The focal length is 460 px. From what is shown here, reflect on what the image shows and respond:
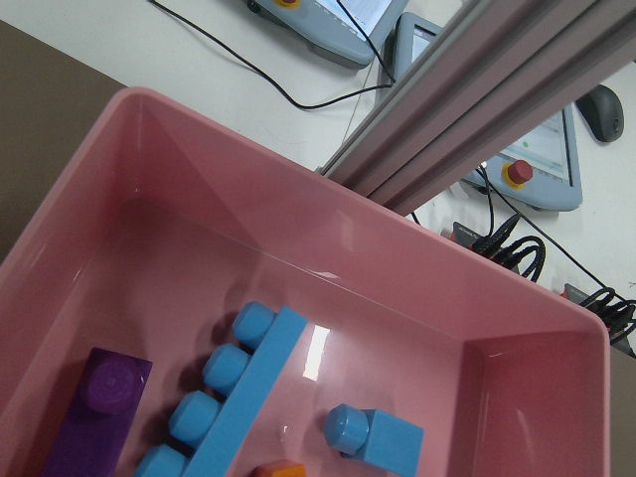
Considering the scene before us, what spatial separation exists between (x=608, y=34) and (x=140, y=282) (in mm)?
273

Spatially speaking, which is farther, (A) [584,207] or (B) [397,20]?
(A) [584,207]

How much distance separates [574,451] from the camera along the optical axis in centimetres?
28.0

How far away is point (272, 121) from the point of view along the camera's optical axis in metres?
0.51

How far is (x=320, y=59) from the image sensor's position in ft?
1.88

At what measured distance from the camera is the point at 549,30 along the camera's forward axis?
182 mm

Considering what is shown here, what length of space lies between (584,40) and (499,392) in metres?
0.26

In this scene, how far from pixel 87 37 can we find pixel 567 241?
0.64 meters

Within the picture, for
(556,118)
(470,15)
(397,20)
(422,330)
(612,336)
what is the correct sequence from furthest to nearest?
1. (556,118)
2. (397,20)
3. (612,336)
4. (422,330)
5. (470,15)

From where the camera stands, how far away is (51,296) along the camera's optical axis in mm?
241

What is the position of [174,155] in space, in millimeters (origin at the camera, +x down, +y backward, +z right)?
(-48, -260, -81)

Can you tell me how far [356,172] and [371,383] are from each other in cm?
15.0

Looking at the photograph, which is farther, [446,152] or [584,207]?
[584,207]

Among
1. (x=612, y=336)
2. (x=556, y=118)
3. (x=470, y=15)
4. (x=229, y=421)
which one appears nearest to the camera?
(x=470, y=15)

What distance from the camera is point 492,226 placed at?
506mm

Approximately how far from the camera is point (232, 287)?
0.31 metres

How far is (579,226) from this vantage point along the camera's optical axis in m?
0.66

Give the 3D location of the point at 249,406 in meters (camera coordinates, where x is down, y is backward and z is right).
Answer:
(0.092, -0.257, -0.038)

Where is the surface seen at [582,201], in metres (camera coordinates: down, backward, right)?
(-0.060, -0.688, 0.394)

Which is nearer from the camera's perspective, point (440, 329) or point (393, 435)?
point (393, 435)

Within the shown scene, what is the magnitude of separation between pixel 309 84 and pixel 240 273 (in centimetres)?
31.7

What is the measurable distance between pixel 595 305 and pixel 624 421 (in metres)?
0.17

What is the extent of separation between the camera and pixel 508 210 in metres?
0.61
